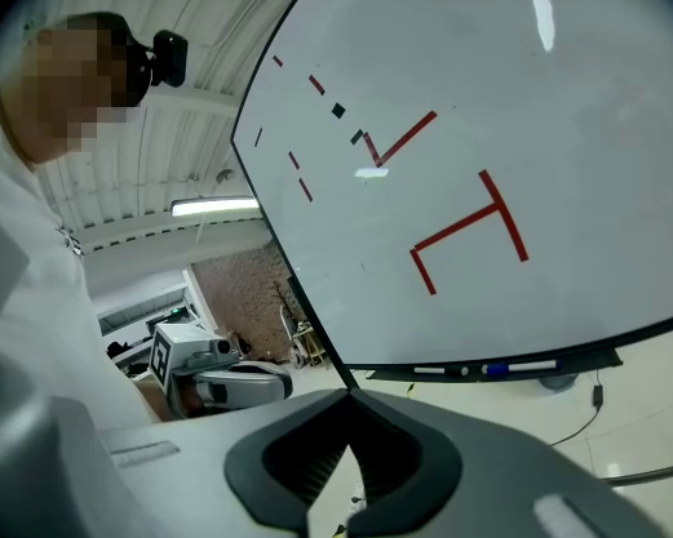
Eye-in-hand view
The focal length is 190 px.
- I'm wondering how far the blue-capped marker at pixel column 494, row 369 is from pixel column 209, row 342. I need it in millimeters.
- I'd say 408 millimeters.
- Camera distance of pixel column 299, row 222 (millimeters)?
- It's about 478 millimeters away.
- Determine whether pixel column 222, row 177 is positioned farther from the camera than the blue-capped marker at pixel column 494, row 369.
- yes
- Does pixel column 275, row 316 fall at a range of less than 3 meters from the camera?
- no
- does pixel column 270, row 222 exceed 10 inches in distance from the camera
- yes
